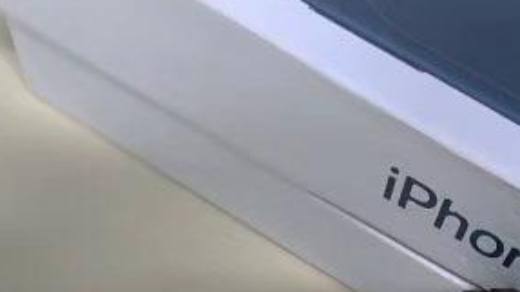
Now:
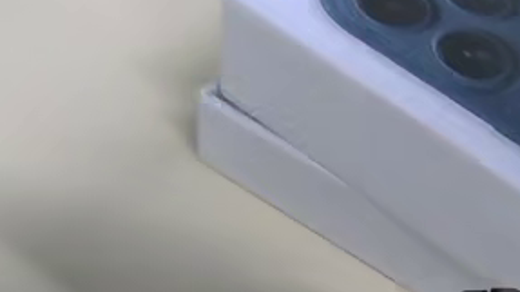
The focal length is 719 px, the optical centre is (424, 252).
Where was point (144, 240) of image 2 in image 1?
out of view
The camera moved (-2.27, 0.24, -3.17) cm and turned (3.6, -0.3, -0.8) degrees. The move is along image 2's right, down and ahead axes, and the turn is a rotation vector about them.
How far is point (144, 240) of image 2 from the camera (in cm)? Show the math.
Match in image 1: out of view, so can't triangulate
Estimated depth ≈ 14.0 cm
